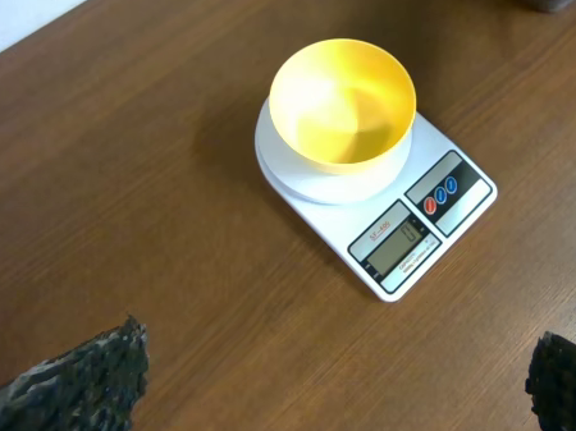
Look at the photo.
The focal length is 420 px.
Query: Estimate the pale yellow bowl @ (342, 91)'s real width, not how big it looks in the image. No need to be exact. Spell it out.
Result: Twelve centimetres.
Query: How much distance separates the camera from the pale yellow bowl @ (342, 91)? No need to be exact. Spell it out.
Result: Thirty-nine centimetres.
